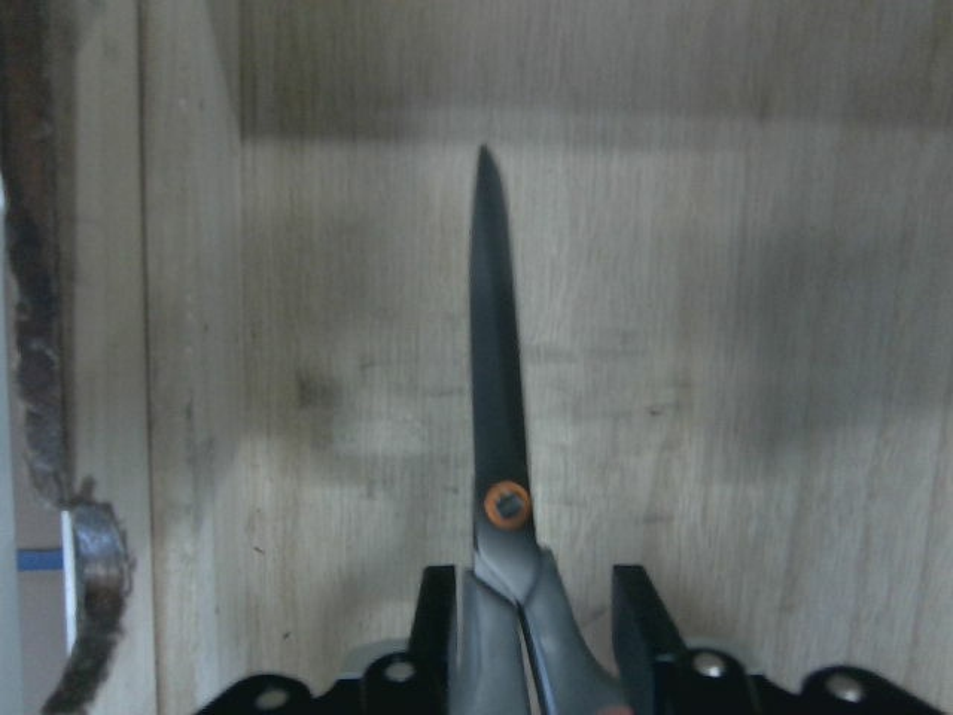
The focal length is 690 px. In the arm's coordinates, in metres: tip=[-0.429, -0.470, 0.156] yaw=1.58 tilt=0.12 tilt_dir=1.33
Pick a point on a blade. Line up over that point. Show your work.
Blade: pixel (508, 551)
Going straight down, the gripper lands at: (533, 607)
Gap right in the image: about -0.008 m
Gap up in the image: about 0.020 m
Image right, in the arm's axes = (cos(yaw), sin(yaw)) = (cos(1.58), sin(1.58)) = (-0.009, 1.000)
Image up, in the arm's axes = (-sin(yaw), cos(yaw)) = (-1.000, -0.009)
Move = gap right * image right + gap up * image up = -0.008 * (-0.009, 1.000) + 0.020 * (-1.000, -0.009) = (-0.020, -0.008) m
New position = tip + move = (-0.429, -0.470) + (-0.020, -0.008) = (-0.449, -0.478) m
Distance to move = sqrt((-0.020)^2 + (-0.008)^2) = 0.022 m
Lined up to begin with (within 0.02 m)? 0.022 >= 0.02, so no
